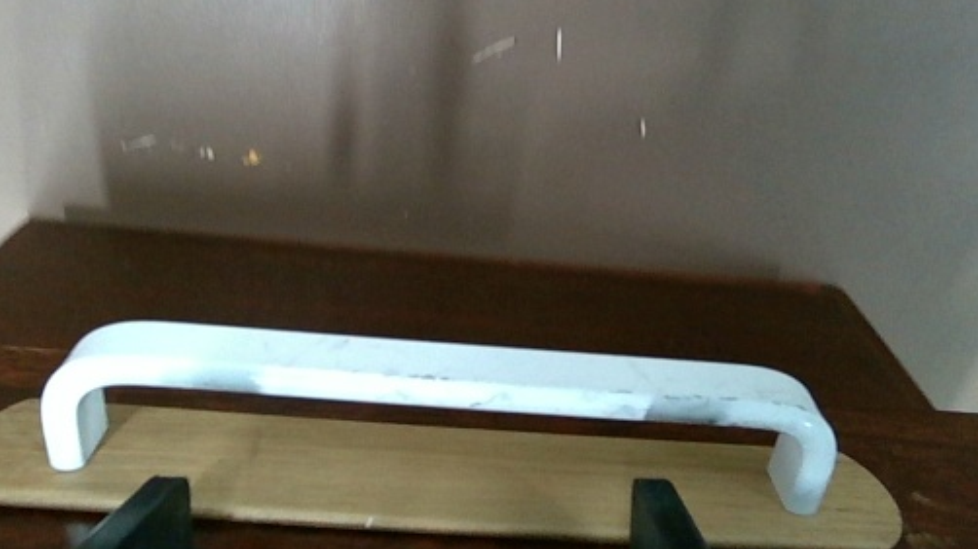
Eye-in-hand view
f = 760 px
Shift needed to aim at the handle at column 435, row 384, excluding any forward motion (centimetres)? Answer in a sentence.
Depth aside, aligning with the handle at column 435, row 384 needs a move of 0.6 cm right and 3.0 cm up.
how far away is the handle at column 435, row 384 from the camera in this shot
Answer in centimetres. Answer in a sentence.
The range from the camera to the handle at column 435, row 384 is 14.6 cm.
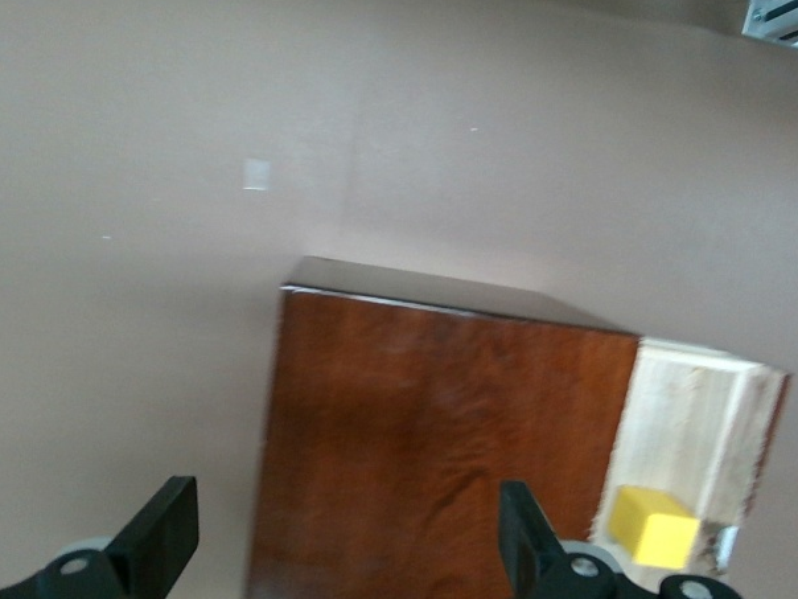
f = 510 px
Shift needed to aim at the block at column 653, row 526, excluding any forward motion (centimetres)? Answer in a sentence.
Depth aside, aligning with the block at column 653, row 526 needs a move of 24.2 cm right and 15.7 cm down.
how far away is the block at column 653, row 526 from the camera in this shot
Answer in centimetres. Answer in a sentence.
The range from the camera to the block at column 653, row 526 is 43.5 cm.
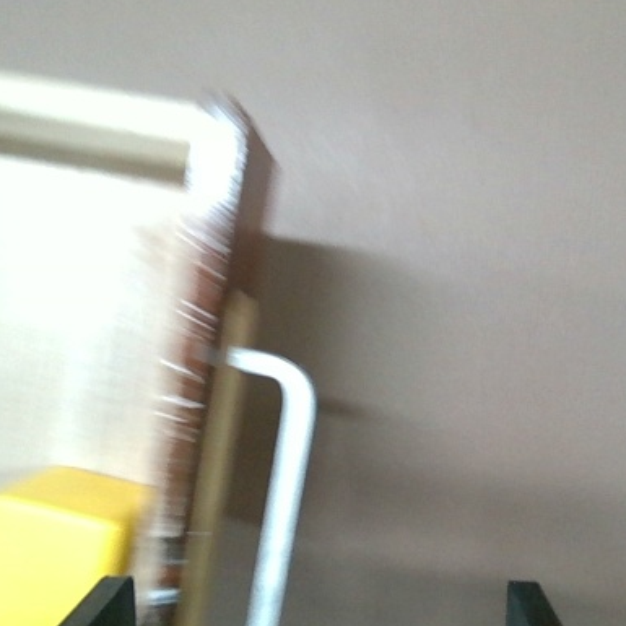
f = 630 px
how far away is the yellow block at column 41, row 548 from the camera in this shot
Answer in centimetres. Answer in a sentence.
The range from the camera to the yellow block at column 41, row 548 is 22.4 cm.
